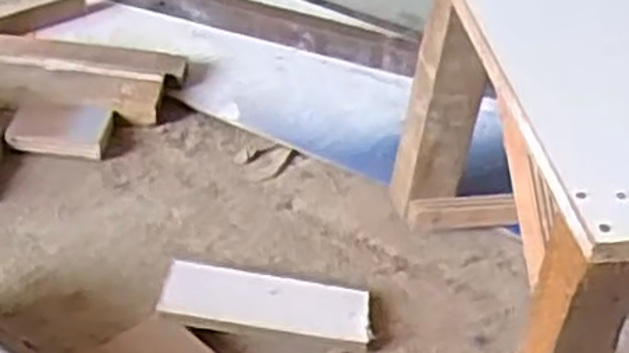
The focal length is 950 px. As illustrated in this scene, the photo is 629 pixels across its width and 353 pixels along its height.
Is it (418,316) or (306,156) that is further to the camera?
(306,156)

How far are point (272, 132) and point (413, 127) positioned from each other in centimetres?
16.2

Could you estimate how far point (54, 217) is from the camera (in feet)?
2.395

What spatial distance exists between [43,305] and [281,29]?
38.3 centimetres

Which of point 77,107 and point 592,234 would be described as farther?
point 77,107

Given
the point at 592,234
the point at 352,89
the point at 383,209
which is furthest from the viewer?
the point at 352,89

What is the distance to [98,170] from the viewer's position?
0.777m

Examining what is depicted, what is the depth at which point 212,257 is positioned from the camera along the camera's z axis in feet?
2.356

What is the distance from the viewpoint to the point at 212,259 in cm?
71.6

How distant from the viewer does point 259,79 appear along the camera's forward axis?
0.887 meters

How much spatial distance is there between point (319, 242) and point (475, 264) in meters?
0.123

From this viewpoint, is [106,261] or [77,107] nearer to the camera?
[106,261]

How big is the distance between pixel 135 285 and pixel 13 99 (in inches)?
9.59

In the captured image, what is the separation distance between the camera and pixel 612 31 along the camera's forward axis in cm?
61.9

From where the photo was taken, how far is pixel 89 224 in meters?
0.728

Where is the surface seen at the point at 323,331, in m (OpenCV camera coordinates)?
(0.006, 0.107, 0.649)

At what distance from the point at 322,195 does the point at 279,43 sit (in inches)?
8.08

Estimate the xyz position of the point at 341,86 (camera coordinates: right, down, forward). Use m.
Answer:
(0.025, -0.083, 0.876)

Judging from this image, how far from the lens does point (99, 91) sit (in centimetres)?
82.2

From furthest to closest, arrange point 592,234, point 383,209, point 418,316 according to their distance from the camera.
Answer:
point 383,209 → point 418,316 → point 592,234

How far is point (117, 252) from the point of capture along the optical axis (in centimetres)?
70.9

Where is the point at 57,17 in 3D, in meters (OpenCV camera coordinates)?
(-0.245, -0.152, 0.910)

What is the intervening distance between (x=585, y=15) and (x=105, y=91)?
410 millimetres
